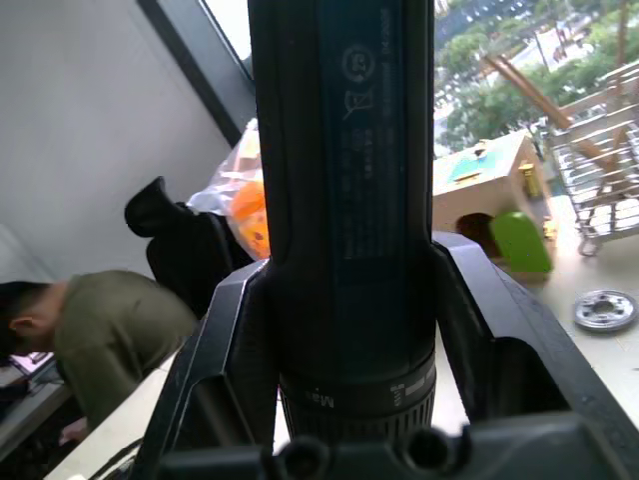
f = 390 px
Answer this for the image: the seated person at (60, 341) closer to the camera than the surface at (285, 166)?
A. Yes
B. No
B
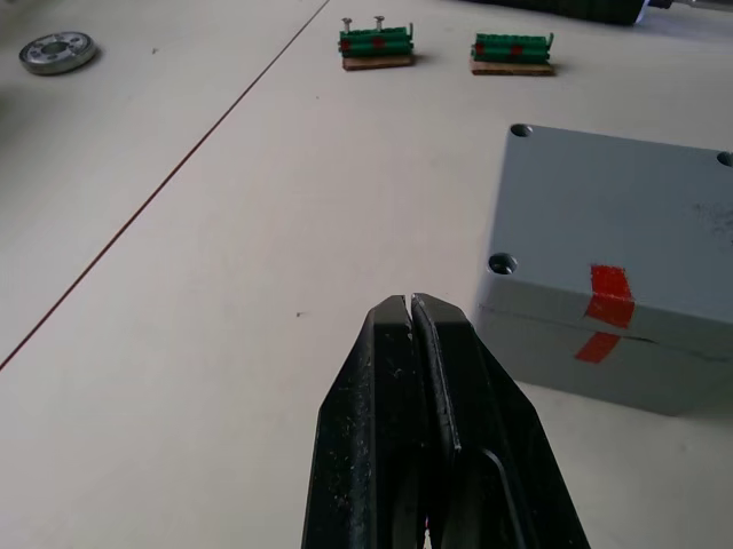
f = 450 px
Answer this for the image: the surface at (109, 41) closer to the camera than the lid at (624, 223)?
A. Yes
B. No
B
